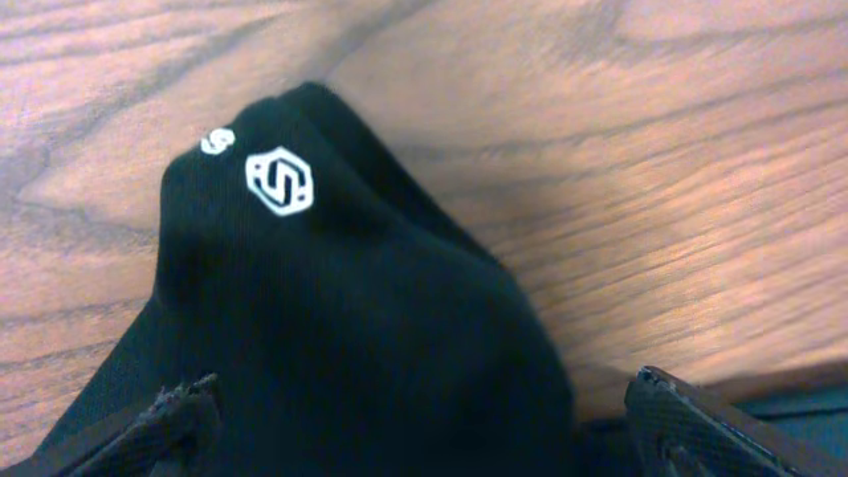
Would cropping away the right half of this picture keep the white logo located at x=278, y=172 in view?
yes
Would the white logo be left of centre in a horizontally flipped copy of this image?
no
